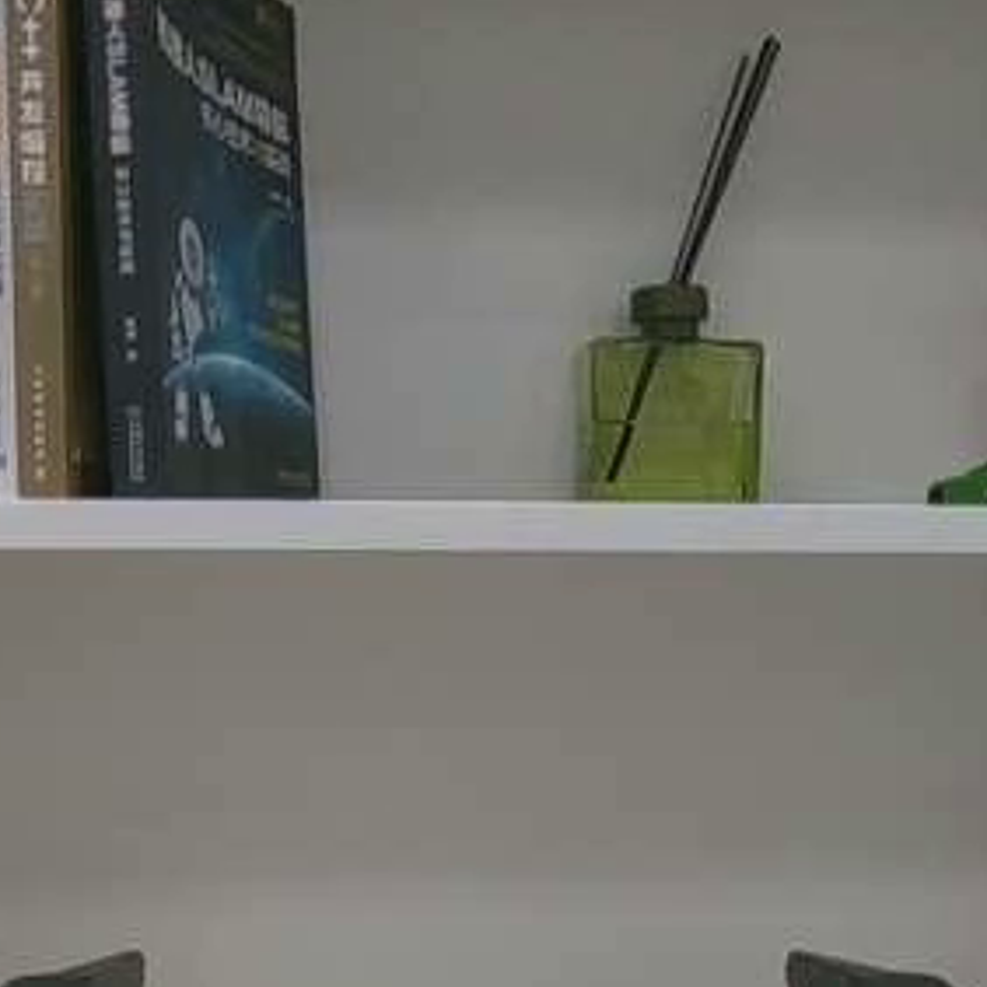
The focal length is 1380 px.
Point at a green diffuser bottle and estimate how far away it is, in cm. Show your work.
Location: (666, 397)
Edge pixels: (582, 393), (764, 393)
Apparent size = 764 - 582 = 182 px
True size: about 9.5 cm
Depth = focal length * true size / apparent size = 1380 * 9.5 / 182 = 72.0 cm
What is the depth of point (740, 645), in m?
0.77
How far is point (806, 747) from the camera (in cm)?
78.0
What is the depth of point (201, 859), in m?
0.76
